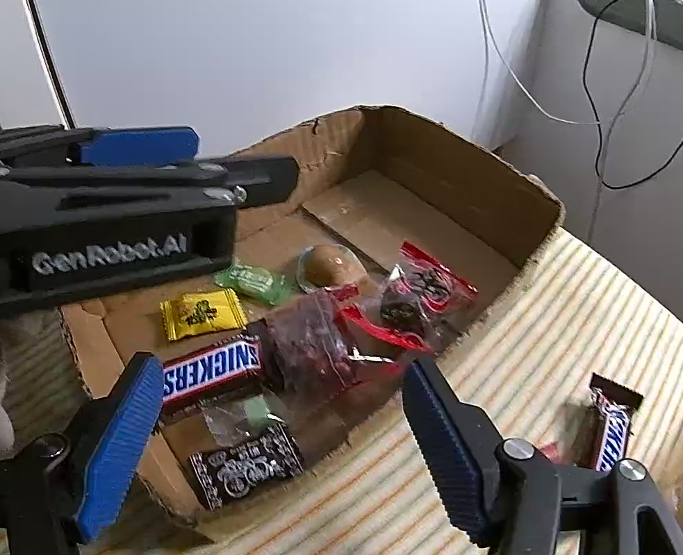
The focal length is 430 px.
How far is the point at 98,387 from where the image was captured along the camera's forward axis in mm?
158

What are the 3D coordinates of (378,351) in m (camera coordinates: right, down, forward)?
(0.018, 0.035, 0.199)

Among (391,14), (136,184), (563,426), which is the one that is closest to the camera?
(136,184)

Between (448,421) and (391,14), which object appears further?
(391,14)

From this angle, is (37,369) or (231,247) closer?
(231,247)

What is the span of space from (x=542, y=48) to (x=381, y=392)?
57.8cm

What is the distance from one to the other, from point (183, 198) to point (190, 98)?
0.676 feet

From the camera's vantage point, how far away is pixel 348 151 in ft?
1.034

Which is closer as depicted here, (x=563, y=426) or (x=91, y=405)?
(x=91, y=405)

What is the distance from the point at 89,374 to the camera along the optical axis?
157mm

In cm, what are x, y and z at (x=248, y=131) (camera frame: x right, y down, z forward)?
(-6.9, -11.1, 30.8)

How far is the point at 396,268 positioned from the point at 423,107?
0.261 metres

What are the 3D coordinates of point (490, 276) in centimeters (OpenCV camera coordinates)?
(9.9, 0.0, 27.2)

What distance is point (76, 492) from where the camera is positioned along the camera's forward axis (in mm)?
60

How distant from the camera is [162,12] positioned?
20.4 centimetres

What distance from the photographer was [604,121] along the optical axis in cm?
50.2

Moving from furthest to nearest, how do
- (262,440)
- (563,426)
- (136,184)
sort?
(563,426) > (262,440) > (136,184)

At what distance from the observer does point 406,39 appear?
1.168 feet

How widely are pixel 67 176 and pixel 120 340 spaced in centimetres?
16.4

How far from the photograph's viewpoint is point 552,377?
0.228m

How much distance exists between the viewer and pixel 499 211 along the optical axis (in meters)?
0.273

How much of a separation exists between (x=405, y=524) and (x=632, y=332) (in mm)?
199

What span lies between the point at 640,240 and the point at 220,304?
2.029 ft
